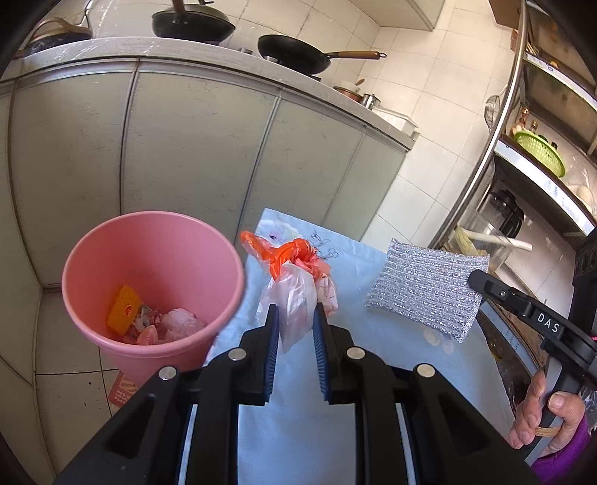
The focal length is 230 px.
How far is point x=374, y=234 from me, looking through this camera? (Unit: cm) Answer in JSON. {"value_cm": 123.1}
Tell me how far into the scene point x=306, y=136 sits, measured from the camera. (Unit: cm) Answer in JSON. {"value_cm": 67.1}
Determine whether point x=245, y=164 or point x=130, y=199 is closer to the camera. Answer in JSON. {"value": "point x=130, y=199"}
Can you tell how far point x=183, y=249 is from the camera? (Unit: cm) Answer in JSON. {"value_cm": 32.1}
Okay, point x=229, y=75 versus point x=366, y=125: which one's closer to the camera? Answer in JSON. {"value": "point x=229, y=75"}
